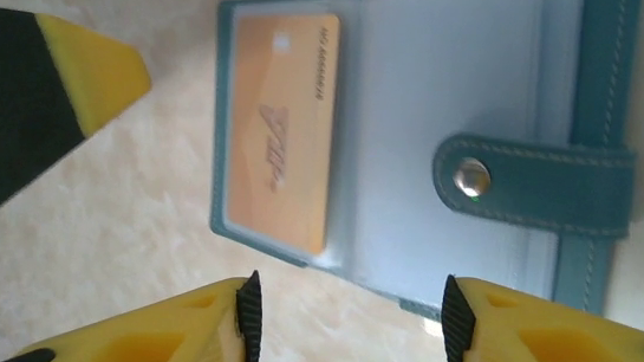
How big is the sideways gap from the hand to the thin orange-tan credit card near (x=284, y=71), and which way in cm? -> left by 2.4 centimetres
how far r the fingers from the teal wallet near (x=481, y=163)
Answer in cm. -> 4.9 centimetres
Along the gripper's pointing direction, how far is the fingertip plane from the thin orange-tan credit card in cm? -> 9.7 centimetres
